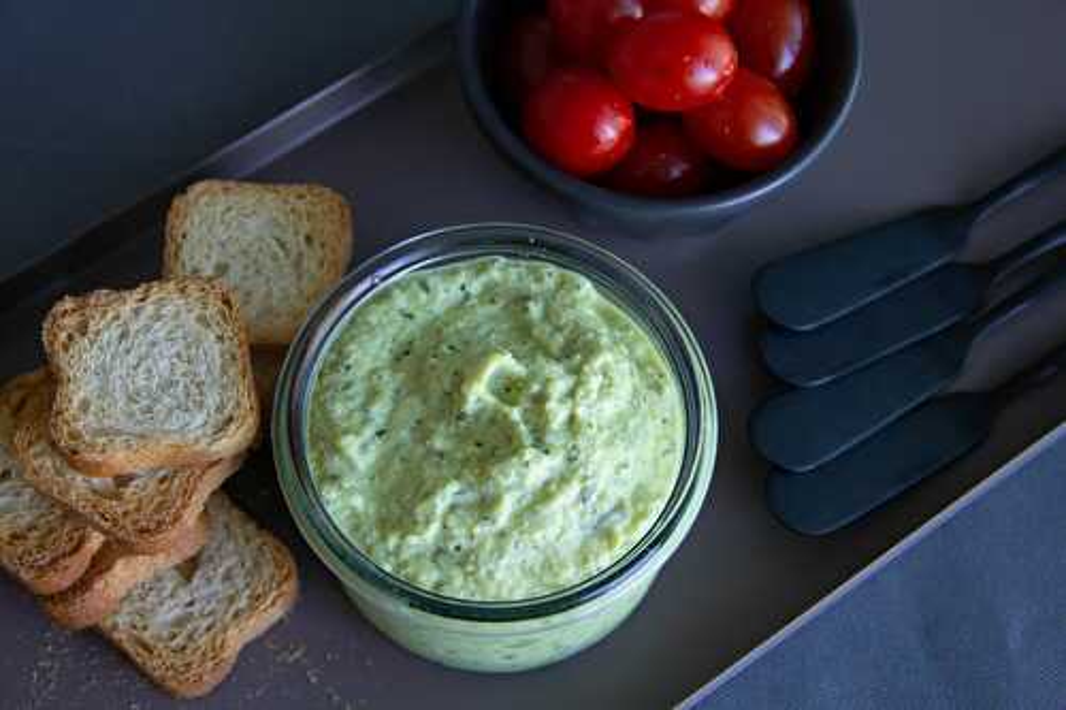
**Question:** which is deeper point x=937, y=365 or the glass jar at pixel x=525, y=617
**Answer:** Point x=937, y=365.

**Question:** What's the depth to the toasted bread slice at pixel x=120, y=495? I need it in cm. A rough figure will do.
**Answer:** About 43 cm.

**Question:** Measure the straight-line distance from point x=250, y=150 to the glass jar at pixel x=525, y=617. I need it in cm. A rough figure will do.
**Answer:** About 15 cm.

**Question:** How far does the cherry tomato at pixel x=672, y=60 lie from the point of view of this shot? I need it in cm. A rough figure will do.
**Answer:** About 44 cm.

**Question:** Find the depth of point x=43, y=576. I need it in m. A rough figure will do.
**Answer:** About 0.43 m.

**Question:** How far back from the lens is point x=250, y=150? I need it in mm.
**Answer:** About 488 mm.

